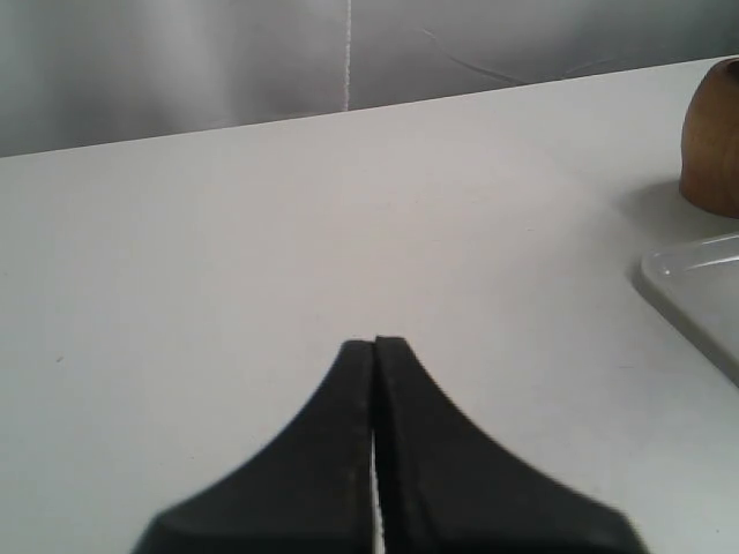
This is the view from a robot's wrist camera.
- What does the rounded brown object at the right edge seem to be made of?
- It looks like wood.
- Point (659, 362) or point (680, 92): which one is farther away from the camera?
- point (680, 92)
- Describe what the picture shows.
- A black gripper points over a mostly bare white table, with a rounded brown object and part of a pale tray at the right edge.
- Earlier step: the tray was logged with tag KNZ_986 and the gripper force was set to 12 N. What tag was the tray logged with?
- KNZ_986
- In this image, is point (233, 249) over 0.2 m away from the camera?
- yes
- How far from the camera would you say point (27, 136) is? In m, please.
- around 0.699 m
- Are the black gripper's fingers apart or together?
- The fingers are together.
